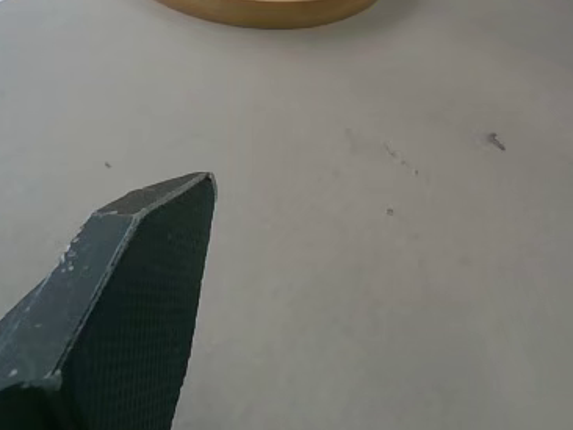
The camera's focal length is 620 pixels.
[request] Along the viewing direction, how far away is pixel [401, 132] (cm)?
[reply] 20.9
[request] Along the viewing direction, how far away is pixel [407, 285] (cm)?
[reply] 17.0
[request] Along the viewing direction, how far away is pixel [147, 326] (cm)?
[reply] 7.8
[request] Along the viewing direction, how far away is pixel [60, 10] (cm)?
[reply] 23.6
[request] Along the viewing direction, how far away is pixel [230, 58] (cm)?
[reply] 22.8
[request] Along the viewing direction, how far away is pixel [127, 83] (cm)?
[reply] 21.4
